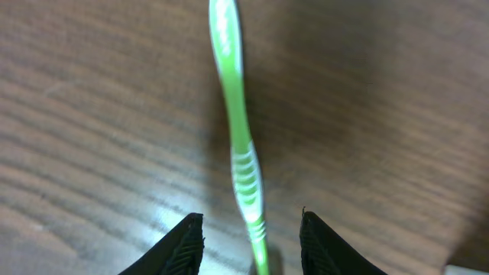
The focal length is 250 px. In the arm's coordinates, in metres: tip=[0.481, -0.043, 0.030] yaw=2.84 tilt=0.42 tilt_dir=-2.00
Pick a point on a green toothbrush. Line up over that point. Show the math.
Green toothbrush: at (238, 145)
Going straight down, the gripper lands at: (241, 200)
Gap right in the image ≈ -0.002 m
Gap up in the image ≈ 0.029 m
Image right, in the arm's axes = (cos(yaw), sin(yaw)) = (cos(2.84), sin(2.84)) = (-0.955, 0.297)
Image up, in the arm's axes = (-sin(yaw), cos(yaw)) = (-0.297, -0.955)
Move = gap right × image right + gap up × image up = -0.002 × (-0.955, 0.297) + 0.029 × (-0.297, -0.955) = (-0.007, -0.028) m
Goal = tip + move = (0.481, -0.043) + (-0.007, -0.028) = (0.474, -0.071) m
Length of the move = √((-0.007)² + (-0.028)²) = 0.029 m
Lined up already (within 0.02 m)? 0.029 ≥ 0.02, so no
